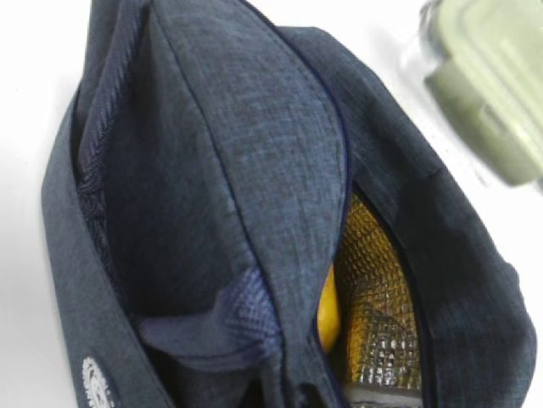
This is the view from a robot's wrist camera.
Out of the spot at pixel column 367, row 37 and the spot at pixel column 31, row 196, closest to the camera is the spot at pixel column 31, row 196.
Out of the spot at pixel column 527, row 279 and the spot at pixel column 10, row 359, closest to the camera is the spot at pixel column 10, row 359.
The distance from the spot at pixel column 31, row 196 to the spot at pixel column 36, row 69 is 11 cm.
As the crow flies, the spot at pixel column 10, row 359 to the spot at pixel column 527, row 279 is 44 cm.
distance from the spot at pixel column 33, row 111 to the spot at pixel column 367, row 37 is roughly 33 cm
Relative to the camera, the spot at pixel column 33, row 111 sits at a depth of 33 cm.
